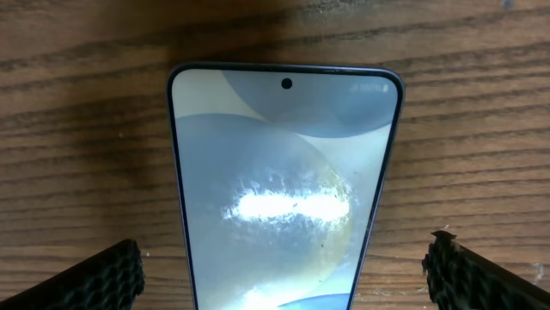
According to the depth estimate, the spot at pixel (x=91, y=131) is 99mm from the camera.
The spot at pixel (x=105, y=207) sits 114mm from the camera.
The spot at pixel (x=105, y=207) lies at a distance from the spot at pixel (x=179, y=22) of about 80mm.
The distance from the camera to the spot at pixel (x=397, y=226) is 123mm.
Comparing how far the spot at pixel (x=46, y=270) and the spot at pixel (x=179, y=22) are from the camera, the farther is the spot at pixel (x=46, y=270).
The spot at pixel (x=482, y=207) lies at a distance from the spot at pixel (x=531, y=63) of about 60mm.
